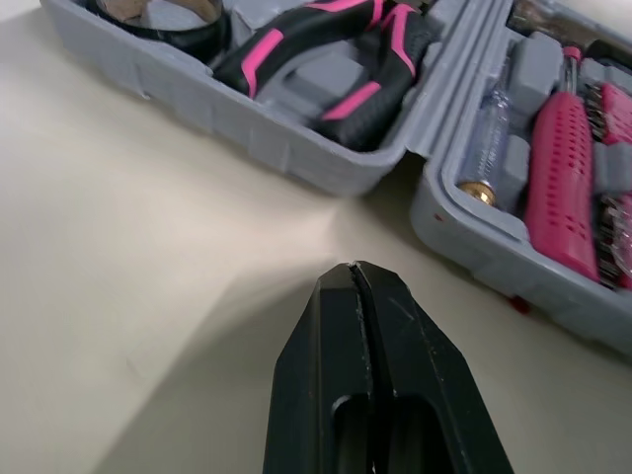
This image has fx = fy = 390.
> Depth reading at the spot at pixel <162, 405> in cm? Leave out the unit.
8.6
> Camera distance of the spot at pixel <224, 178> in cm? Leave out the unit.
12.0
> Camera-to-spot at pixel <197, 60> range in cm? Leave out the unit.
11.5
